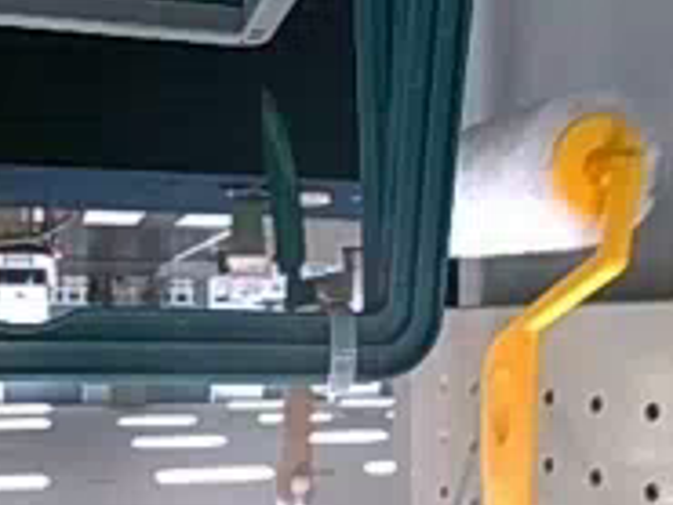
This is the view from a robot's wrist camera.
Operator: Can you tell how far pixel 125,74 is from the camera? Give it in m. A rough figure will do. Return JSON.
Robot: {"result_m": 1.52}
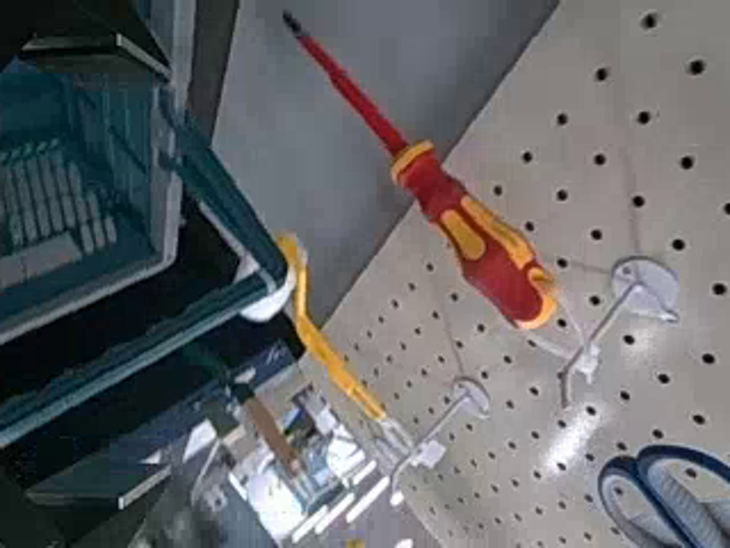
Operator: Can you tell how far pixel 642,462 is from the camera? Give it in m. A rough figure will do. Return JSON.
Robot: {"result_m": 0.19}
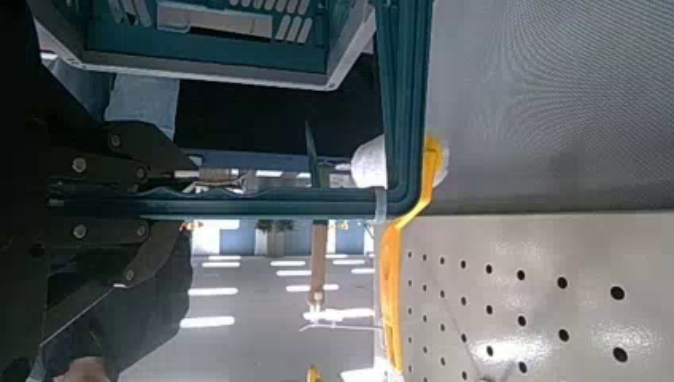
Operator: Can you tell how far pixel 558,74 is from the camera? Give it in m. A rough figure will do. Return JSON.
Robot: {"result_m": 0.24}
